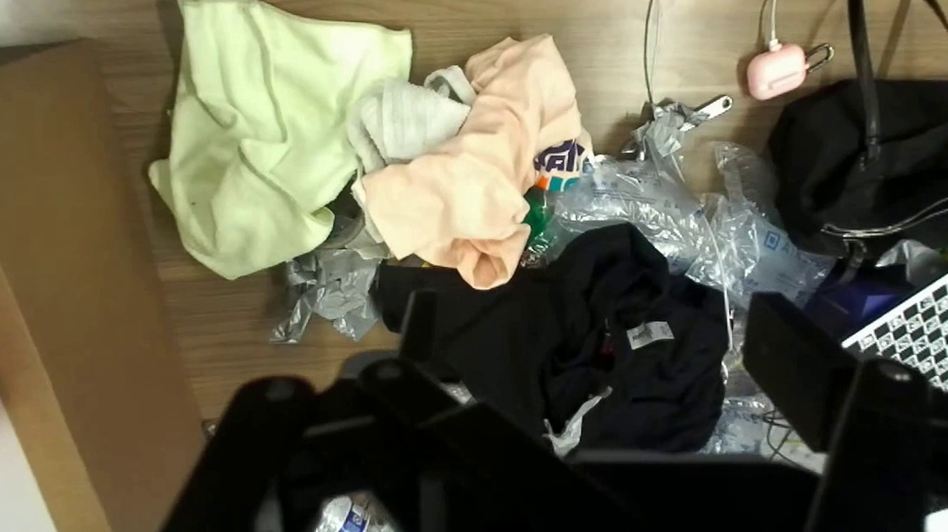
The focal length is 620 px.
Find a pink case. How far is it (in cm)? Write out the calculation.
Position in the image: (777, 71)
Opposite edges: (747, 84), (805, 59)
Size in the image = √((805 - 747)² + (84 - 59)²) = 63 px
Actual size ≈ 7.0 cm
Distance = focal length · actual size / size in the image = 620 · 7.0 / 63 = 68.9 cm
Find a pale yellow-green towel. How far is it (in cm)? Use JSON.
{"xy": [264, 125], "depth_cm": 59.9}
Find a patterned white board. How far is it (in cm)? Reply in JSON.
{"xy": [934, 328], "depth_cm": 76.1}
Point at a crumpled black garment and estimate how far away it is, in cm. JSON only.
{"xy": [485, 328], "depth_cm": 64.0}
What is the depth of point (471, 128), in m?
0.60
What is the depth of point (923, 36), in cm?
75.7
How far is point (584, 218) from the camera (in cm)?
63.6
